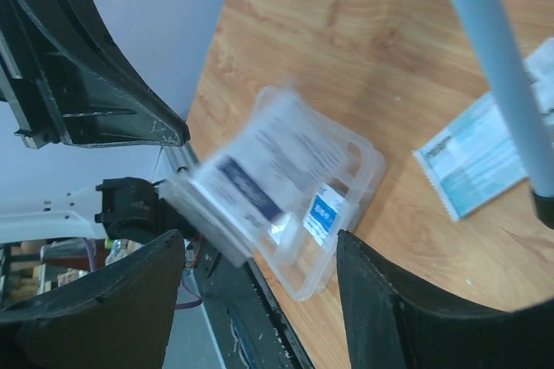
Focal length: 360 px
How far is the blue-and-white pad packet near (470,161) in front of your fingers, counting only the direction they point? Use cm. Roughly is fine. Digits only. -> 8
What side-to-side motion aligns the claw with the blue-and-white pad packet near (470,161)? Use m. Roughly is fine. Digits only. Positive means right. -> 0.13
